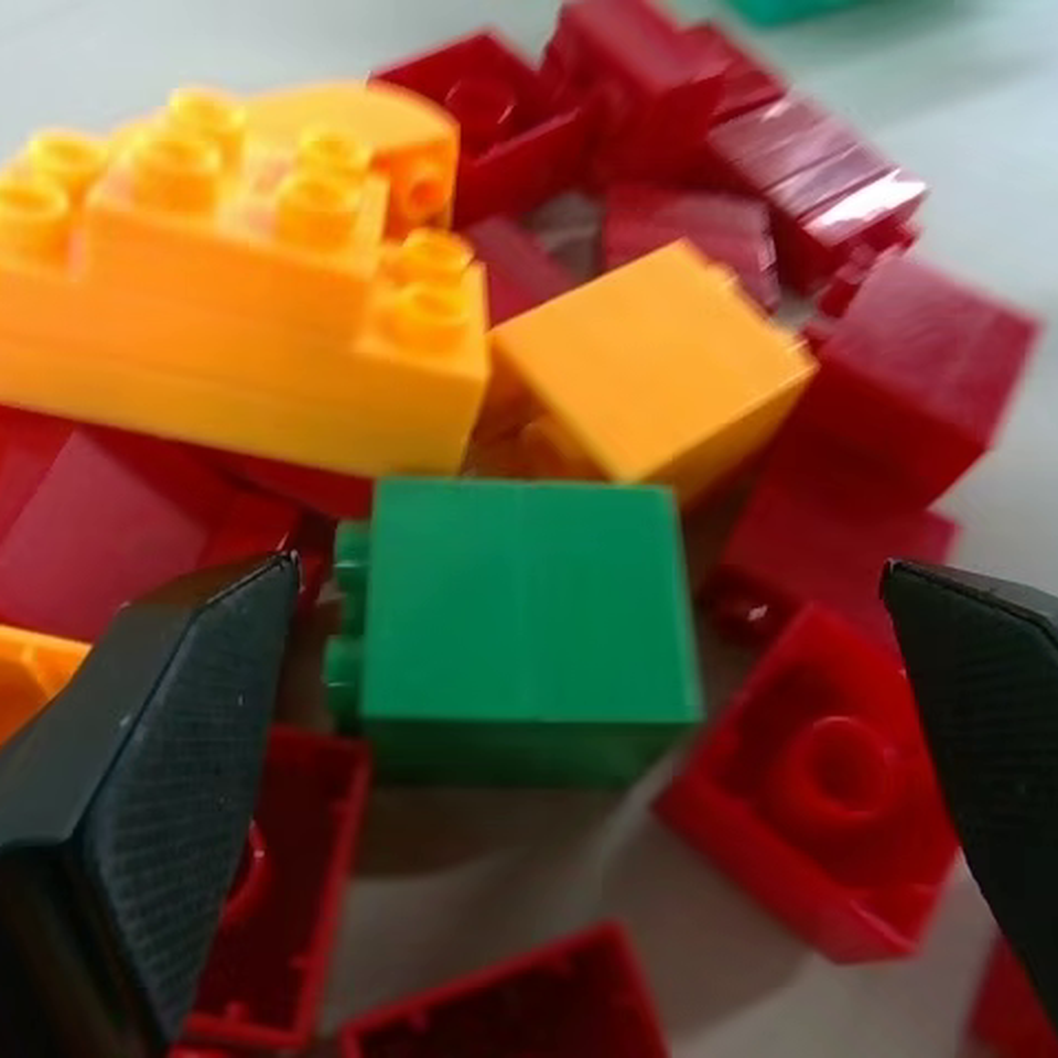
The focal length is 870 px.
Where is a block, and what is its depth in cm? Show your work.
Position in the image: (514, 649)
Opposite edges: (342, 632), (691, 632)
Apparent span = 691 − 342 = 349 px
True span ≈ 4.0 cm
Distance from the camera = focal length × true span / apparent span = 870 × 4.0 / 349 = 10.0 cm
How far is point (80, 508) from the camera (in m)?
0.105
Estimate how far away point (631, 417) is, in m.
0.114
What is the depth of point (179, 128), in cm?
9.8
